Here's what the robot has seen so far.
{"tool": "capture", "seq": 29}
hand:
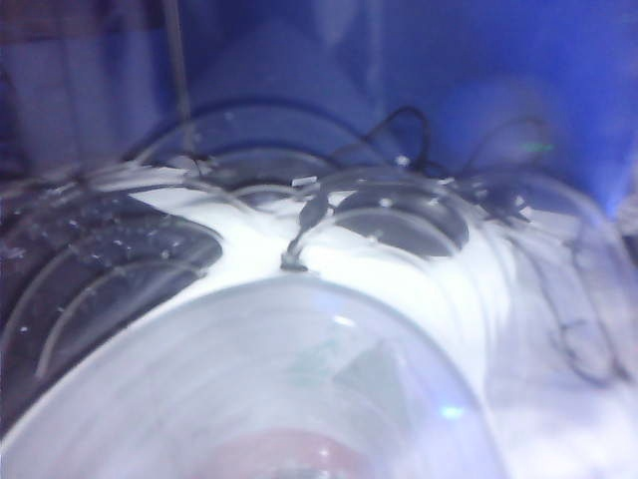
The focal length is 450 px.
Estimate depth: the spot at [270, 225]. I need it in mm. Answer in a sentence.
Relative to the camera, the spot at [270, 225] sits at a depth of 365 millimetres.
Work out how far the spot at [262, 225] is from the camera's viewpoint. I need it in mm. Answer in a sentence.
The camera is separated from the spot at [262, 225] by 364 millimetres.
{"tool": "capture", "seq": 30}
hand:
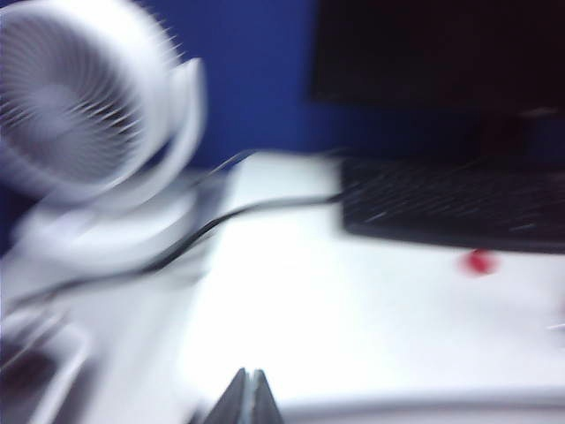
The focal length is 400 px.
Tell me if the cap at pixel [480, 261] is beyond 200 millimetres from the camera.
Yes
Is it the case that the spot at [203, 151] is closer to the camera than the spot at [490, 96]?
No
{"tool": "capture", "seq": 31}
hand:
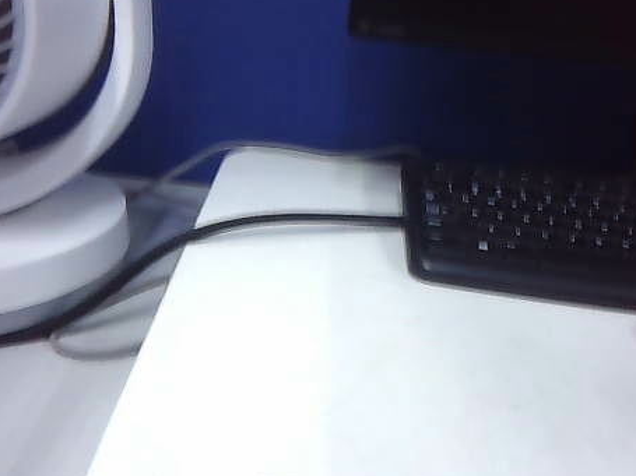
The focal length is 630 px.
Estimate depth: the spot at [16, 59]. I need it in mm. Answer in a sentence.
The depth of the spot at [16, 59] is 342 millimetres.
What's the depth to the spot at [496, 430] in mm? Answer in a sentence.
The camera sees the spot at [496, 430] at a depth of 293 millimetres.
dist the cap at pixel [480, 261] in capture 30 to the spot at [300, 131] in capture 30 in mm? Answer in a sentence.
In the real scene, the cap at pixel [480, 261] in capture 30 and the spot at [300, 131] in capture 30 are separated by 365 millimetres, point to point.
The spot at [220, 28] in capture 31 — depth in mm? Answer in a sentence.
The spot at [220, 28] in capture 31 is at a depth of 590 millimetres.
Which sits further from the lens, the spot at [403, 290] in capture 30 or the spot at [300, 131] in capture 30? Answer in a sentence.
Between the spot at [403, 290] in capture 30 and the spot at [300, 131] in capture 30, the one that lies farther from the camera is the spot at [300, 131] in capture 30.
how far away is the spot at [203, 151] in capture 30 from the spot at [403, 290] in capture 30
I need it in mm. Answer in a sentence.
The distance of the spot at [403, 290] in capture 30 from the spot at [203, 151] in capture 30 is about 449 millimetres.
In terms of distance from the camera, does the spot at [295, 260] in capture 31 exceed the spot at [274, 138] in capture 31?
No
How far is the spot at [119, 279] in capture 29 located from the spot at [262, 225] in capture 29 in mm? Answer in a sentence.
Between the spot at [119, 279] in capture 29 and the spot at [262, 225] in capture 29, the distance is 129 millimetres.
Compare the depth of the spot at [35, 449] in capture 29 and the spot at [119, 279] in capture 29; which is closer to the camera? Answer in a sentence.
Between the spot at [35, 449] in capture 29 and the spot at [119, 279] in capture 29, the one that comes first in depth is the spot at [35, 449] in capture 29.
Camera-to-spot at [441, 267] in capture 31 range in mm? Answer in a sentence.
The camera sees the spot at [441, 267] in capture 31 at a depth of 411 millimetres.
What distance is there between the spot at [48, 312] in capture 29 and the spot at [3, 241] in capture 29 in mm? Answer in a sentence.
The actual distance between the spot at [48, 312] in capture 29 and the spot at [3, 241] in capture 29 is close to 72 millimetres.
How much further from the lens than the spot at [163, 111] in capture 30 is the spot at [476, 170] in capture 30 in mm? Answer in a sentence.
The front-to-back separation from the spot at [163, 111] in capture 30 back to the spot at [476, 170] in capture 30 is 156 millimetres.
